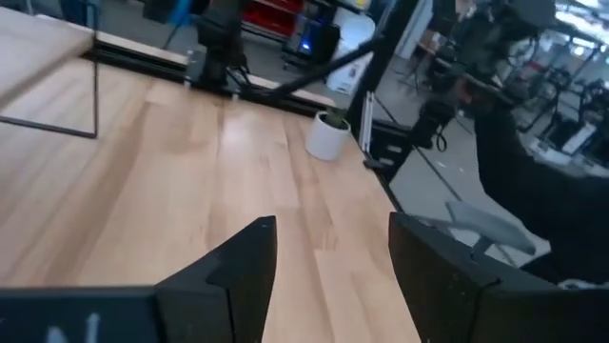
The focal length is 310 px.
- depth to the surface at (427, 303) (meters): 0.08
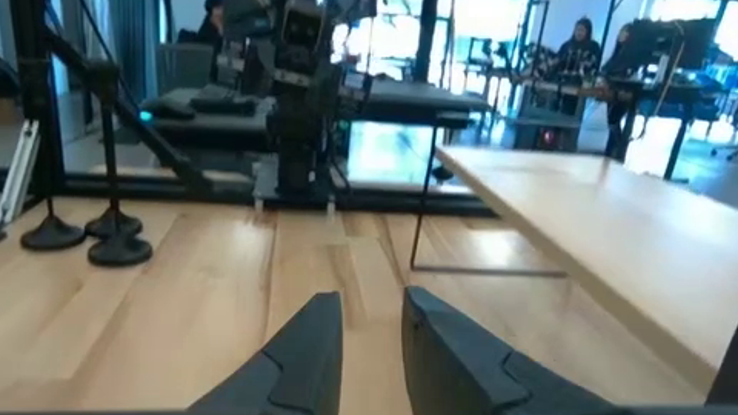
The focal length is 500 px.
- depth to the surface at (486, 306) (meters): 0.52
